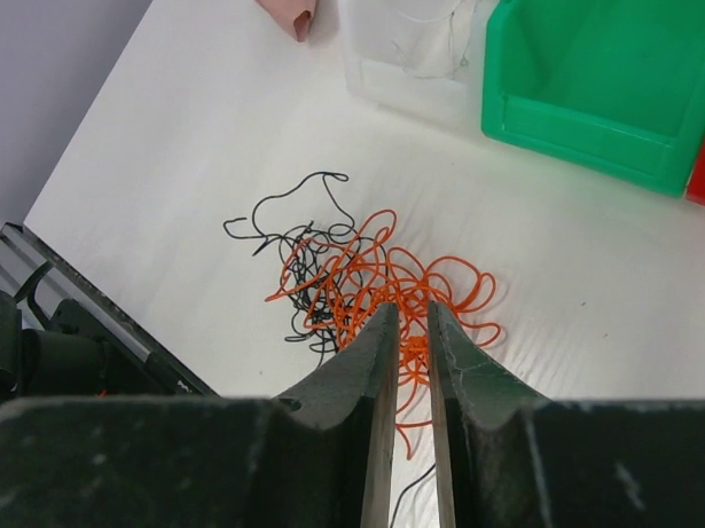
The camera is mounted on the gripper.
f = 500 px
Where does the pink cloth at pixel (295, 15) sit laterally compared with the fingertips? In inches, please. 3.9 inches left.
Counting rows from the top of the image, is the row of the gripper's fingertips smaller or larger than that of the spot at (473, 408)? Smaller.
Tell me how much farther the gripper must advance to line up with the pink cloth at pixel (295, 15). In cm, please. 33.5 centimetres.
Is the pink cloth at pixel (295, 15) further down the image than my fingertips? No.
